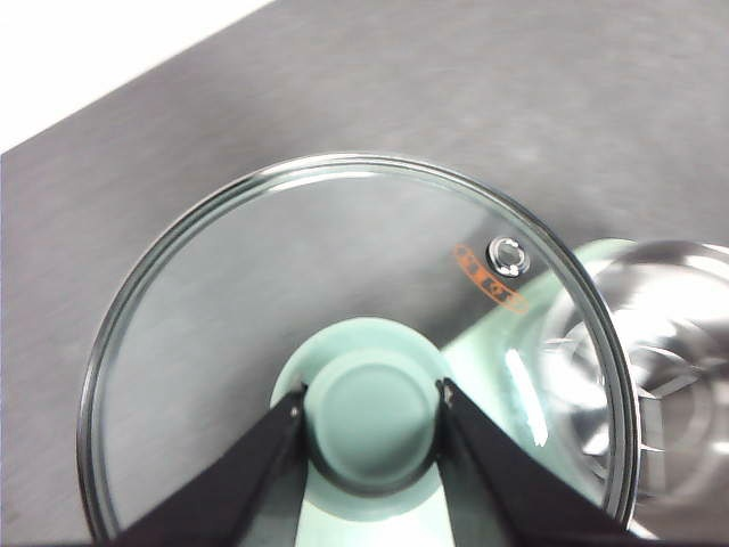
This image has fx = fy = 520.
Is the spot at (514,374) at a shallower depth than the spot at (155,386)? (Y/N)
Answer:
Y
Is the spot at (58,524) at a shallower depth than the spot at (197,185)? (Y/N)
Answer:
Y
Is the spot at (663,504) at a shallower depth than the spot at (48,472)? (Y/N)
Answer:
Y
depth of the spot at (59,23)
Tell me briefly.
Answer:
Seen from the camera, the spot at (59,23) lies at a depth of 40.6 centimetres.
